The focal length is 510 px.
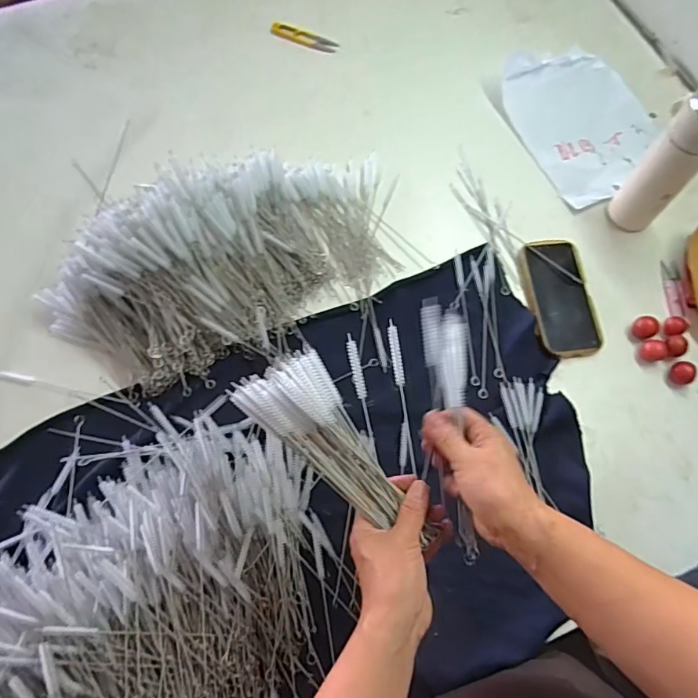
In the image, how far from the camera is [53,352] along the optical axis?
666mm

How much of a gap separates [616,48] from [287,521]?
903 mm

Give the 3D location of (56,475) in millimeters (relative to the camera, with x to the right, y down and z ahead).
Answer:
(-340, 147, 588)

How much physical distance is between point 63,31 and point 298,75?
38.7cm

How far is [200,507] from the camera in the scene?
0.532 m

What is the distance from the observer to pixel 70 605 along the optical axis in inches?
20.07

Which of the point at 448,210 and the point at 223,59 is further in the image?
the point at 223,59

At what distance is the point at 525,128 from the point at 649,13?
0.316 metres

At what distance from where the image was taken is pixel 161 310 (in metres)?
0.603

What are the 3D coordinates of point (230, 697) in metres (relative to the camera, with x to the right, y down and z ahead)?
(-0.120, 0.355, 0.516)

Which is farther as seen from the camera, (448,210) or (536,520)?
(448,210)

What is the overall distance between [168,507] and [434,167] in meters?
0.585

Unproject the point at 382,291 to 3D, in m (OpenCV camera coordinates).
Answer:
(0.045, -0.078, 0.685)

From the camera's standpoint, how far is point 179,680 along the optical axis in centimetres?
51.3

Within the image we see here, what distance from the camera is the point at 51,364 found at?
0.661 m

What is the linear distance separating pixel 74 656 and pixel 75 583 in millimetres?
67

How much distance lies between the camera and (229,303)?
0.634 metres

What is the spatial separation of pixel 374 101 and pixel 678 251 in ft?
1.650

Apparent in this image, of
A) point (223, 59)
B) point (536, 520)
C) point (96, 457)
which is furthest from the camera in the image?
point (223, 59)

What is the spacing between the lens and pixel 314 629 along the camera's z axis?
540 millimetres

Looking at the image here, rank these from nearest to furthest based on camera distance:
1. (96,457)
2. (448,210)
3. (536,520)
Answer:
(536,520)
(96,457)
(448,210)

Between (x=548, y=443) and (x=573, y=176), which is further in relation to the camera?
(x=573, y=176)

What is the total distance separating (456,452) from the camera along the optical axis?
40.6 cm
